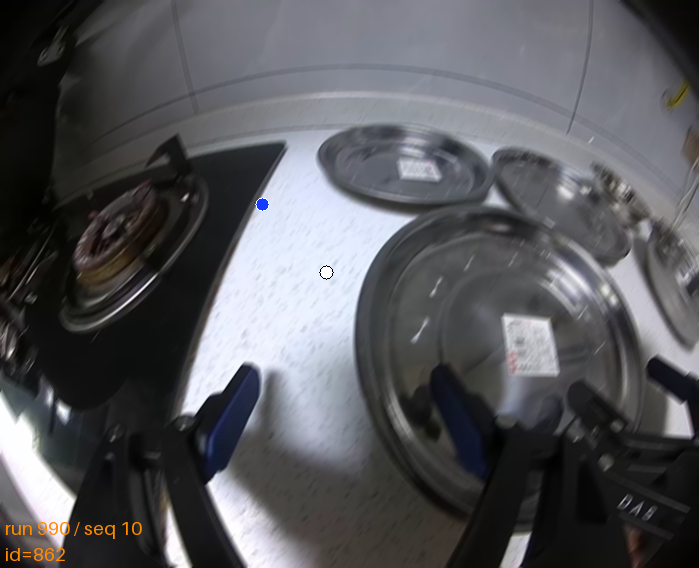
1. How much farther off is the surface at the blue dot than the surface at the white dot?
1.9 inches
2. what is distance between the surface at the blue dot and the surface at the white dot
3.9 inches
